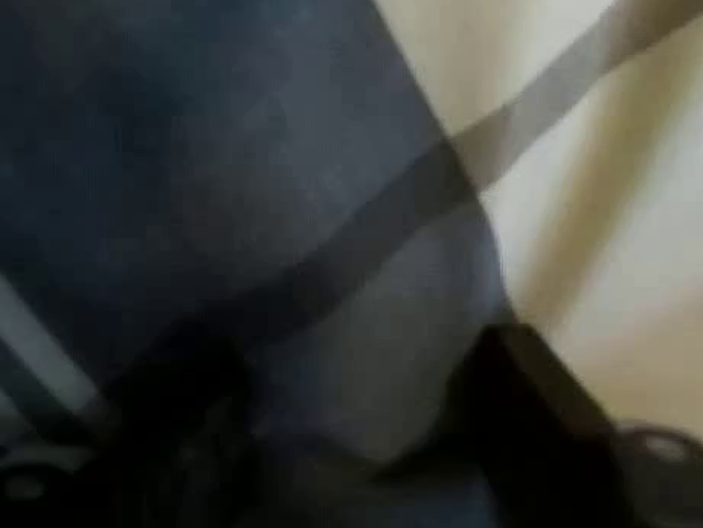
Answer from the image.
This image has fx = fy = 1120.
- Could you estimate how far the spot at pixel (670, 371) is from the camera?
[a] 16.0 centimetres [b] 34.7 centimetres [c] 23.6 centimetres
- a
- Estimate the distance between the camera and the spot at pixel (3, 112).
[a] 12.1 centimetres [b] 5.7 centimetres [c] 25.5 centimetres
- a
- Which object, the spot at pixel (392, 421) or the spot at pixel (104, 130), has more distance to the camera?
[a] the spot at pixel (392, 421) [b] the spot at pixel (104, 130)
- a
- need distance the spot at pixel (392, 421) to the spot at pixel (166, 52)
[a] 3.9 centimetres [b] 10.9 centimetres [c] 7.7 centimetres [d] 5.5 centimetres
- d
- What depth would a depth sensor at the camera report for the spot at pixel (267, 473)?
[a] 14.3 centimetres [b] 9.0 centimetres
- a
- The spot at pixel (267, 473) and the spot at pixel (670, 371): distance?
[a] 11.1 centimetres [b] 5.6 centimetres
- b
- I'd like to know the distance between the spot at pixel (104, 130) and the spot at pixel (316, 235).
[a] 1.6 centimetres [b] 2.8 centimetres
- b
